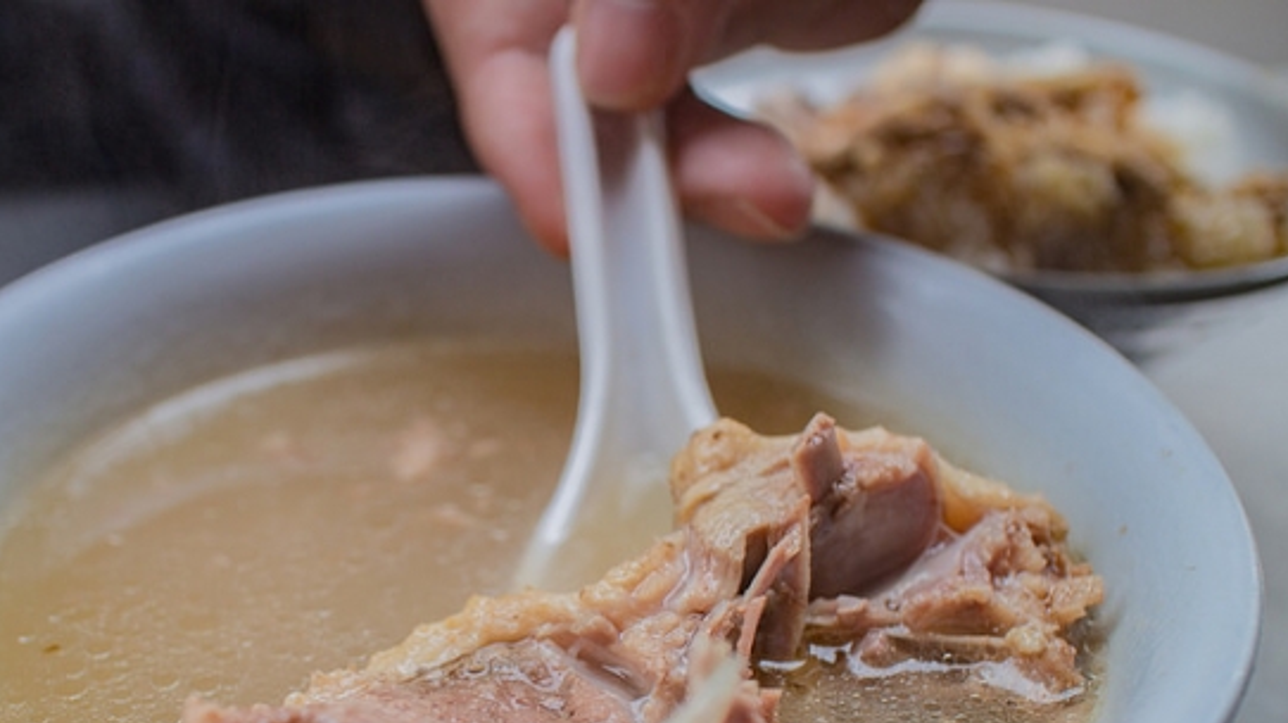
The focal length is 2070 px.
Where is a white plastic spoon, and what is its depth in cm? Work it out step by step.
Location: (619, 338)
Opposite edges: (571, 29), (595, 576)
Apparent span = sqrt((595 - 571)**2 + (576 - 29)**2) = 548 px
Actual span ~ 7.6 cm
Distance from the camera = focal length * actual span / apparent span = 2070 * 7.6 / 548 = 28.7 cm
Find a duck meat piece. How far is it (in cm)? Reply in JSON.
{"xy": [607, 688], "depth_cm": 23.2}
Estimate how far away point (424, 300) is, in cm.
31.8
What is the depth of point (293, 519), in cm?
28.1
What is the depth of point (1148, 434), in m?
0.25
